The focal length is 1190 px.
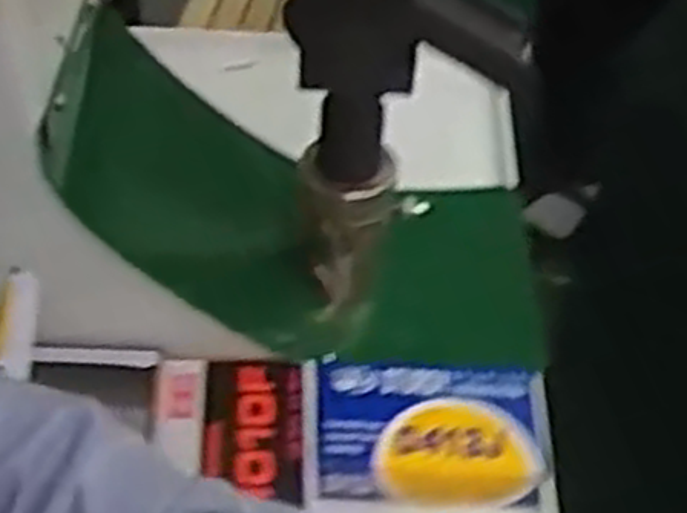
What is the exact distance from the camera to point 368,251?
0.69 m

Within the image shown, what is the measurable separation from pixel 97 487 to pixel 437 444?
0.29 m

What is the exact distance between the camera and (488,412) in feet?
2.07

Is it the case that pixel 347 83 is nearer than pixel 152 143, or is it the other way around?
pixel 347 83

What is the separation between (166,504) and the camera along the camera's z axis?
0.35 metres

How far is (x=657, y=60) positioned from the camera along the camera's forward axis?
4.924 feet

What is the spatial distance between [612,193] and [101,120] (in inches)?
40.58

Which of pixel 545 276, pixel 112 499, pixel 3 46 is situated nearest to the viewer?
pixel 112 499

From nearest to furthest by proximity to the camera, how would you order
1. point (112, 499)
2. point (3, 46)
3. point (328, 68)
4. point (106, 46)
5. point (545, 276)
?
point (112, 499) < point (3, 46) < point (328, 68) < point (106, 46) < point (545, 276)

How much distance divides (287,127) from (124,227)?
24.1 centimetres

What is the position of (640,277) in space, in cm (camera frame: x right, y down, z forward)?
(37.0, 2.6, 151.3)

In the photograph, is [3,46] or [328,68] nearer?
[3,46]

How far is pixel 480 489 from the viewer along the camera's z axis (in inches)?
24.38

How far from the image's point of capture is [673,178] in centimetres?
154.2

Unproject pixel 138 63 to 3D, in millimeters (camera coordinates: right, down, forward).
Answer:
(-116, -110, 664)

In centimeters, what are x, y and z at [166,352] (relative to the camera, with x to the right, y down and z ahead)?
(-9.7, 5.3, 64.8)

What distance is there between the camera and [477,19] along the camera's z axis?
0.57m

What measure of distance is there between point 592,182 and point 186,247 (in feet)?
3.18

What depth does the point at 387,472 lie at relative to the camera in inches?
24.41

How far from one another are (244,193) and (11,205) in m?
0.16

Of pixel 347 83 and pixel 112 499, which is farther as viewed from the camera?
pixel 347 83

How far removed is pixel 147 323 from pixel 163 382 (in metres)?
0.03

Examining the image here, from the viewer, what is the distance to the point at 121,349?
647 mm
